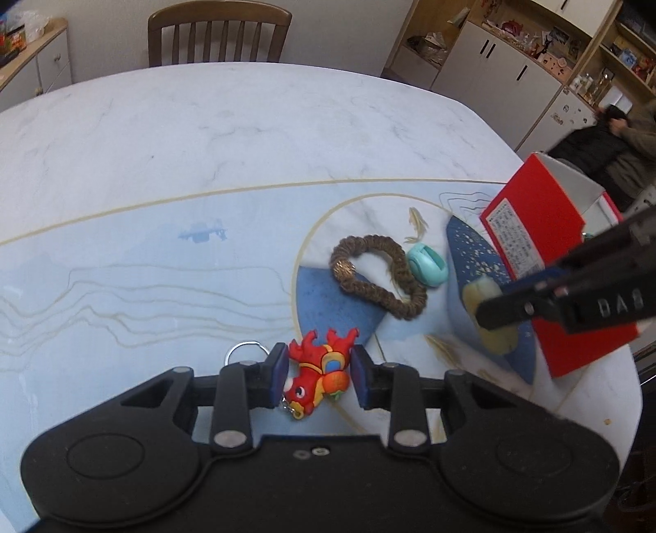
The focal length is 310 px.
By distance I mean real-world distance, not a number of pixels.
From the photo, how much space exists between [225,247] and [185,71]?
320 mm

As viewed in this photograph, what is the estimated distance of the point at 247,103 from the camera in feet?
1.006

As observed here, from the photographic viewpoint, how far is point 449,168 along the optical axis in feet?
1.144

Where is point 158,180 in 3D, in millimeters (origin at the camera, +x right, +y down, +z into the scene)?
(-136, -81, 217)

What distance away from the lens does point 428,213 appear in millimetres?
284

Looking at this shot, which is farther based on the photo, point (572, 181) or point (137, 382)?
point (572, 181)

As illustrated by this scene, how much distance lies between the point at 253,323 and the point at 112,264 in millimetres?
107

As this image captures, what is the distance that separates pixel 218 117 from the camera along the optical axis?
0.279 metres

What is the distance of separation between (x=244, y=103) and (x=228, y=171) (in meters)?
0.131

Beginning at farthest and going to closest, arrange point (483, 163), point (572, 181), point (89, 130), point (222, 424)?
point (483, 163) > point (572, 181) > point (89, 130) > point (222, 424)

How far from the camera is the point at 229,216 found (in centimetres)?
21.7

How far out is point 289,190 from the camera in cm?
24.7

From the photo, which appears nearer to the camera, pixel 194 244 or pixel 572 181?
pixel 194 244

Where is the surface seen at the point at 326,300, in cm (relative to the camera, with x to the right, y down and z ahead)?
(0.3, 1.5, 20.3)

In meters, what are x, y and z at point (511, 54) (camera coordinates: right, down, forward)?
(1.314, -1.549, 1.373)

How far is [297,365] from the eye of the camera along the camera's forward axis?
0.540 feet

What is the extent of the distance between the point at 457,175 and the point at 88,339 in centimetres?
41.0

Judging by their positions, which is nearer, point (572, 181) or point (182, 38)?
point (572, 181)

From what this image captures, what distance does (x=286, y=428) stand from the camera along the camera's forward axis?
153 mm

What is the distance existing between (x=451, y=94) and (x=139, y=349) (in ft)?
8.684

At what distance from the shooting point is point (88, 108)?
9.65 inches

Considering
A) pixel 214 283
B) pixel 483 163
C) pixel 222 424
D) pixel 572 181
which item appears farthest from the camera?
pixel 483 163

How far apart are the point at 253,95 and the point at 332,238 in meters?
0.230
